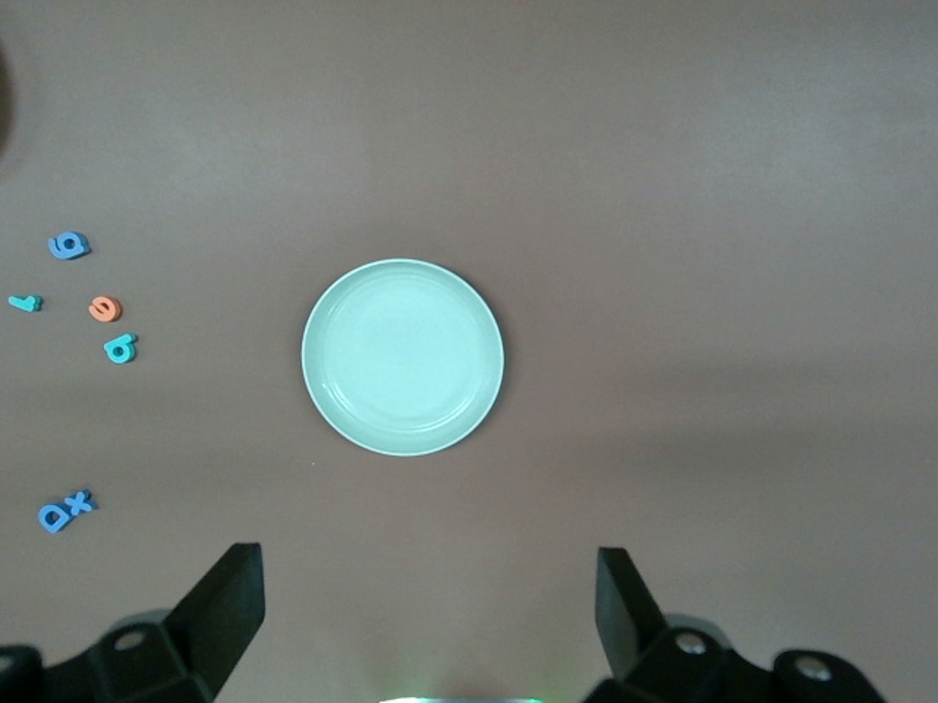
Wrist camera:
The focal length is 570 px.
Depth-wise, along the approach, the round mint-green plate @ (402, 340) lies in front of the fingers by 41.5 cm.
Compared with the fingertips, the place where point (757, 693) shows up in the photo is lower.
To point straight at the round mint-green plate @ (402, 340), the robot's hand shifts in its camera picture up.
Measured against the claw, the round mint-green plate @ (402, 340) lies left.
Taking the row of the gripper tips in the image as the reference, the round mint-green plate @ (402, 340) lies above it.
